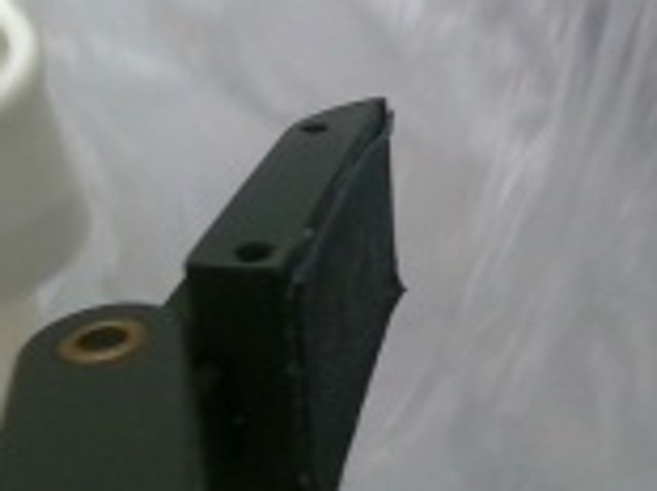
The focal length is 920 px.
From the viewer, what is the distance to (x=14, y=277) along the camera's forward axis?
0.343ft

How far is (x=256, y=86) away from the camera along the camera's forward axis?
202 millimetres

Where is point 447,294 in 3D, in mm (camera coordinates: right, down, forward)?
(20, 8, 156)

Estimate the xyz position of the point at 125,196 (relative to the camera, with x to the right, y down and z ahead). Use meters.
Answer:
(-0.037, -0.010, 0.189)

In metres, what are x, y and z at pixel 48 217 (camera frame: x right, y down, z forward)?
(-0.028, -0.003, 0.103)

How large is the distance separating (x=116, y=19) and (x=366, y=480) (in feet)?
0.434

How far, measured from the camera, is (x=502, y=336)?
0.476 ft

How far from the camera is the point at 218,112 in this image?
0.660 ft

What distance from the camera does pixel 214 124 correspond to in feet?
0.654

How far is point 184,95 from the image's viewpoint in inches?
8.10

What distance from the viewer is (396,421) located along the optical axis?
142 mm

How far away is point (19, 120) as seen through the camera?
9.3 cm

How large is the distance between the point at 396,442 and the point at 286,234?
6.9cm

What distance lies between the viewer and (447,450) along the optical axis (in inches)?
5.40
